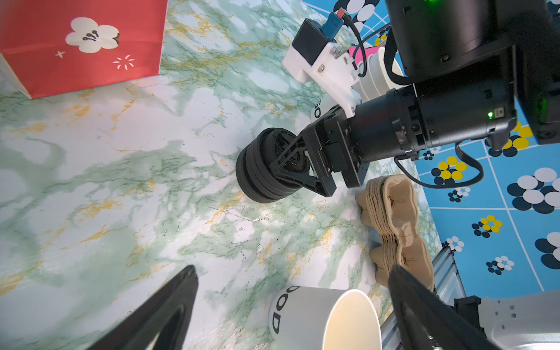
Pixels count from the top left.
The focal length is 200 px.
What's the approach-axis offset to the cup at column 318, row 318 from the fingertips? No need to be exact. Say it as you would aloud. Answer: four centimetres
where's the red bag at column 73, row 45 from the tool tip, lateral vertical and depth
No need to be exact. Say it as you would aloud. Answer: eighteen centimetres left / nine centimetres up / twelve centimetres forward
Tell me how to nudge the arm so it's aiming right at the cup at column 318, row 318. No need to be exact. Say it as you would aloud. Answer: three centimetres right / twelve centimetres down
